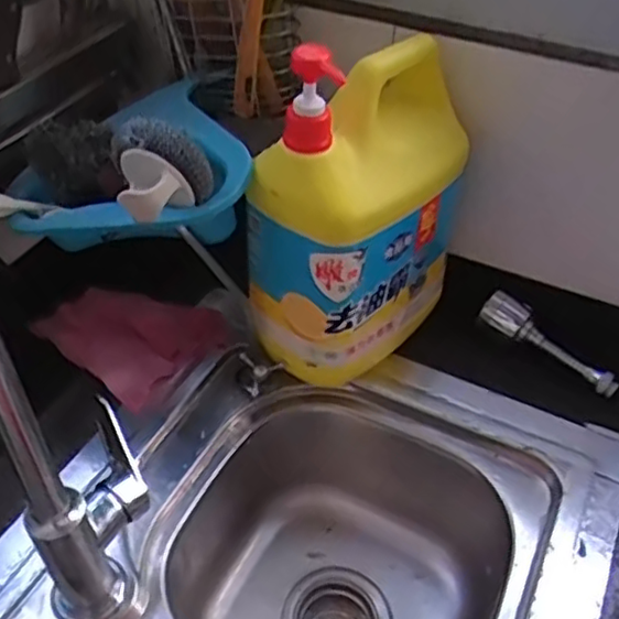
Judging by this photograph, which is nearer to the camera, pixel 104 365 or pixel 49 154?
pixel 49 154

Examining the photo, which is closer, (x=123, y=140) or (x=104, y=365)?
(x=123, y=140)

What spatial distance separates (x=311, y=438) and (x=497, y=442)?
0.197 m

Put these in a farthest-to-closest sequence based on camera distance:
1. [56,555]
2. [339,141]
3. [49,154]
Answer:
[49,154] → [339,141] → [56,555]

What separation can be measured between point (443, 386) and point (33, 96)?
1.732 feet

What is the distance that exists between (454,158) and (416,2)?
0.163 meters

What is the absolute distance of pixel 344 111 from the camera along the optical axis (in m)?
0.578

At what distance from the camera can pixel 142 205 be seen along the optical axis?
548 mm

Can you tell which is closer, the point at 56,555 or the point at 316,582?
the point at 56,555

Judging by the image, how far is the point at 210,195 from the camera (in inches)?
22.07

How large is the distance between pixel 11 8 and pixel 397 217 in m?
0.369

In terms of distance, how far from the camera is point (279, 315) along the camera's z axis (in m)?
0.658

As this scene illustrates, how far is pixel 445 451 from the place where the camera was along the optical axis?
0.702 m

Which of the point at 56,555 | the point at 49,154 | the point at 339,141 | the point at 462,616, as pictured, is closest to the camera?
the point at 56,555

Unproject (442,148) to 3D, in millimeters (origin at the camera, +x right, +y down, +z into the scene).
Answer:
(113, -138, 603)

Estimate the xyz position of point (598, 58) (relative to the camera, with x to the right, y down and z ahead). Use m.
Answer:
(0.234, -0.203, 0.571)

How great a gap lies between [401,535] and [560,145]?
0.438 metres

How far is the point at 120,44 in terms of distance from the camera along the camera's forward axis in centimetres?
73.9

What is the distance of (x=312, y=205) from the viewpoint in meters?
0.560

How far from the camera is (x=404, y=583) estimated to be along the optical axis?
75.2 centimetres

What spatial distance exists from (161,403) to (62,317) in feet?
0.504

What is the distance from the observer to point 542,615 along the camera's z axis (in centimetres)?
55.5

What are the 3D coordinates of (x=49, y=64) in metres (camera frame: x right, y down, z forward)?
(-0.251, -0.237, 0.684)
